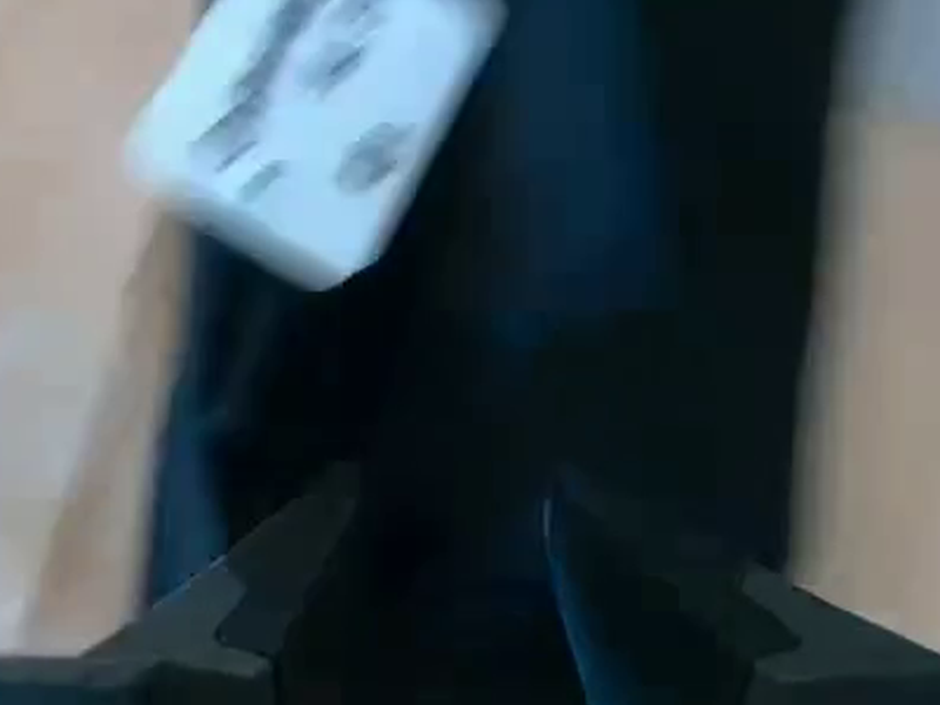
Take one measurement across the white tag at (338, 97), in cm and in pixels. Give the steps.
Real span ≈ 4.5 cm
Opposite edges: (205, 18), (430, 153)
Span in the image = √((430 - 205)² + (153 - 18)²) = 262 px
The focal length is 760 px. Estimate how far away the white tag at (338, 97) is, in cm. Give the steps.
Distance from the camera = focal length · real span / span in the image = 760 · 4.5 / 262 = 13.1 cm
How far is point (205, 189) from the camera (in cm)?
12.8
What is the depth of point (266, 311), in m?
0.129
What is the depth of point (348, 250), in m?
0.129
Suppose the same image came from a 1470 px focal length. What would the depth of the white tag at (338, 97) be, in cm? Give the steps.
Distance from the camera = focal length · real span / span in the image = 1470 · 4.5 / 262 = 25.2 cm
